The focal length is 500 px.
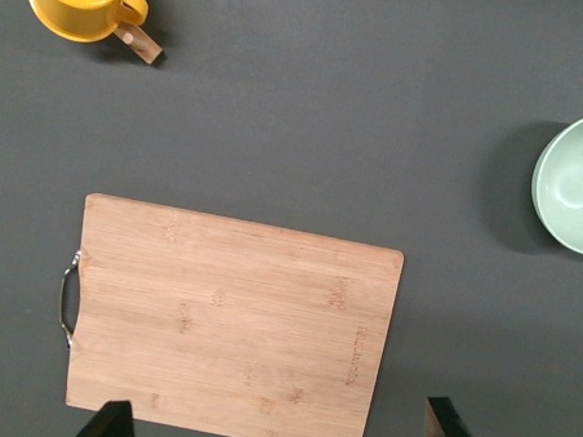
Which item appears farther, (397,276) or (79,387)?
(79,387)

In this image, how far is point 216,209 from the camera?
52.3 cm

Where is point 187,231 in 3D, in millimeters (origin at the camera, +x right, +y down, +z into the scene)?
(-106, 14, 518)

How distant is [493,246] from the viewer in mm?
511

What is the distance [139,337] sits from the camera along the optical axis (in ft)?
1.760

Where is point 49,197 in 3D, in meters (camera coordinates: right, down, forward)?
(-0.251, -0.021, 0.531)

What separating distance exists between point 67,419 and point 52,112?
1.107 feet

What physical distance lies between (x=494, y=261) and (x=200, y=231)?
0.307 meters

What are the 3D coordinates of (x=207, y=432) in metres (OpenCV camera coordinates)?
(-0.095, 0.241, 0.553)

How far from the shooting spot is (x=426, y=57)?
0.491 meters

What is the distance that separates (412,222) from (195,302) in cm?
24.1

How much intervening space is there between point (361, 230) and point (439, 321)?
0.427 ft

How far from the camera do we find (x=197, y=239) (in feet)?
1.700

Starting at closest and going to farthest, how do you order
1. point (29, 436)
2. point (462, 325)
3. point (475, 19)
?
point (475, 19) < point (462, 325) < point (29, 436)

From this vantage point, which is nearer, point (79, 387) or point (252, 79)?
point (252, 79)

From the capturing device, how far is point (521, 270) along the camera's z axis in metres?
0.512

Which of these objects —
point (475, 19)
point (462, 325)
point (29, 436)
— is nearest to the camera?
point (475, 19)

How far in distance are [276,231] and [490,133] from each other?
237 millimetres

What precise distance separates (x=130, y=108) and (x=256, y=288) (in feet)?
0.726

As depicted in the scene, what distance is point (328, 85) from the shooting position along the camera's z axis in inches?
19.72

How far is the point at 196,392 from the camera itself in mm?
541

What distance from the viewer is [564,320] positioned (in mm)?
516
